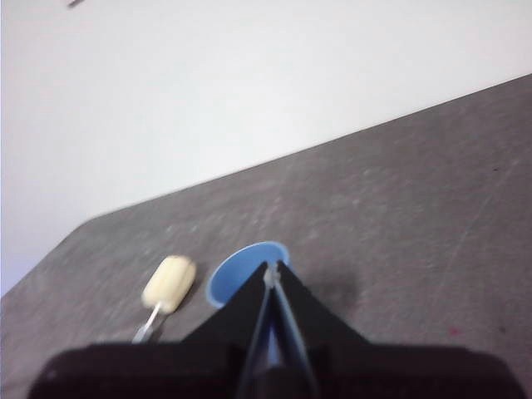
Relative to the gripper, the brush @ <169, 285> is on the left.
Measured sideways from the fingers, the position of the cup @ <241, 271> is three centimetres left.
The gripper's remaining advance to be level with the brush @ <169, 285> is thirty-two centimetres.
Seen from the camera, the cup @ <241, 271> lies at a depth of thirty-eight centimetres.
